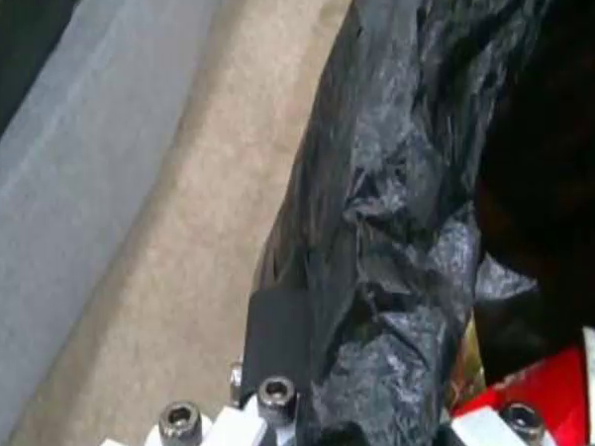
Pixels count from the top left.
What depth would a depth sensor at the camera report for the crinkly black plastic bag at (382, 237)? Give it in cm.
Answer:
9.3cm.
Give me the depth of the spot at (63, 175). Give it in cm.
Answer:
42.3cm.
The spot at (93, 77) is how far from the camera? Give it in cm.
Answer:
43.4cm.
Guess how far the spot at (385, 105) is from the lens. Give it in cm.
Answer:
9.9cm.
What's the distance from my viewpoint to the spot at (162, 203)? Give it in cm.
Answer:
57.9cm.
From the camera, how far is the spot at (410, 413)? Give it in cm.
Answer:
8.5cm.
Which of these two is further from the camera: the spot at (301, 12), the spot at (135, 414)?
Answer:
The spot at (301, 12).
